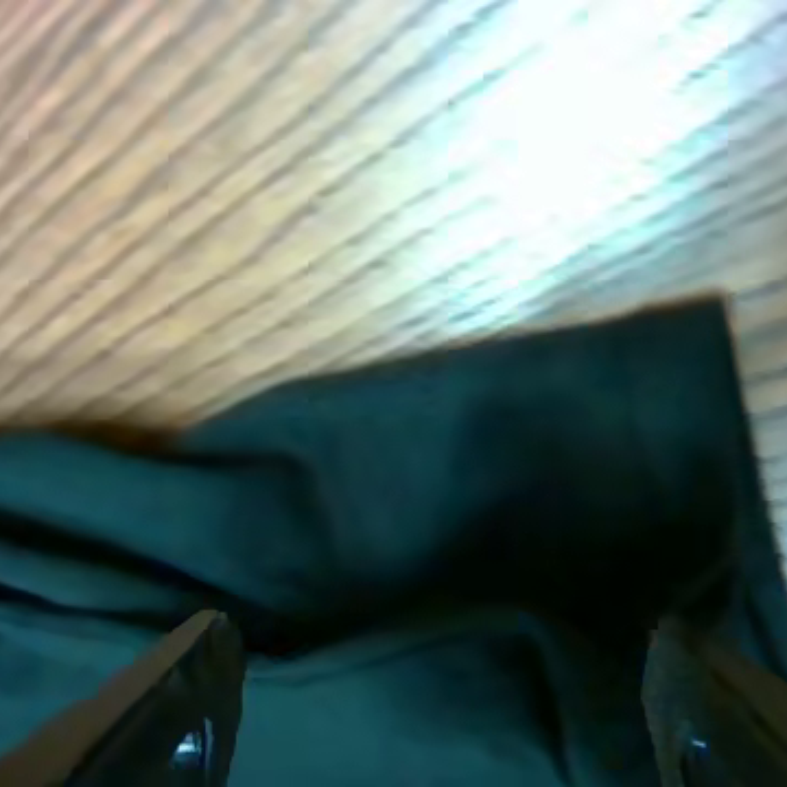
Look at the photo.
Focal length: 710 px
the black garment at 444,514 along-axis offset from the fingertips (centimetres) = 7.8
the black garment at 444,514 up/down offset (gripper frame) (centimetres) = down by 3.1
